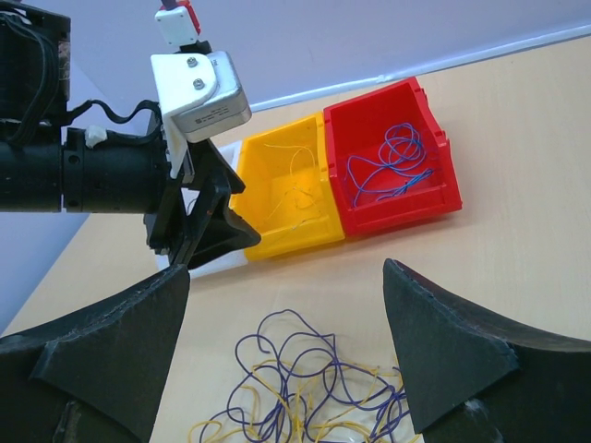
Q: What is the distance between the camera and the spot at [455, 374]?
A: 8.1 cm
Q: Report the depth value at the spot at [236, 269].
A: 46.7 cm
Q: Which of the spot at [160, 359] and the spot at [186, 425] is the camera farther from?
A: the spot at [186, 425]
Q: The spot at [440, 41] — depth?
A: 56.4 cm
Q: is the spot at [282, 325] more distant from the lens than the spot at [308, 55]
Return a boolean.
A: false
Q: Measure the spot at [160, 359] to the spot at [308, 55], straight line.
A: 62.8 cm
